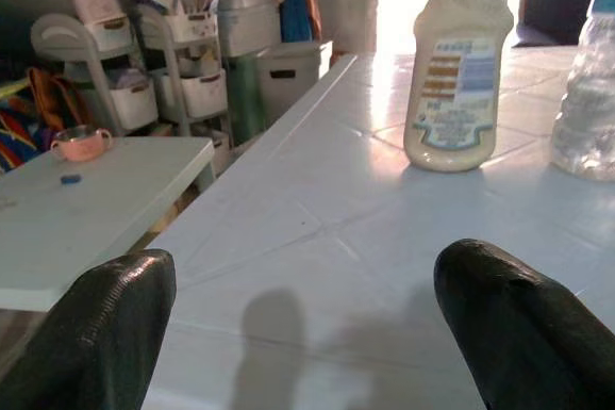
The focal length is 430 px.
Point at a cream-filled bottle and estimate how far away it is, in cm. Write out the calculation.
Position in the image: (458, 81)
Opposite edges: (412, 74), (499, 84)
Span in pixels = sqrt((499 - 412)**2 + (84 - 74)**2) = 88 px
Physical span ~ 5.4 cm
Depth = focal length * physical span / span in pixels = 430 * 5.4 / 88 = 26.4 cm
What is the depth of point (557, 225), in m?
0.240
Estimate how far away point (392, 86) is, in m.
0.540
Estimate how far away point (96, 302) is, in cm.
7.0
